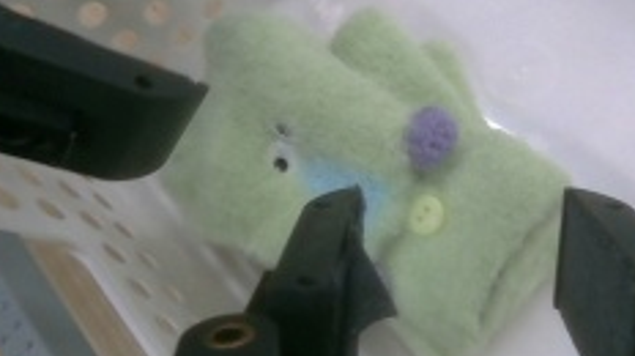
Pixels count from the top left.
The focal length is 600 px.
Operator: If the wrist turned the camera away from the yellow button @ (425, 217), would it be turning right or left?
Robot: Left
Operator: Would tapping the yellow button @ (425, 217) from the right move it closer to the middle of the image?
Robot: Yes
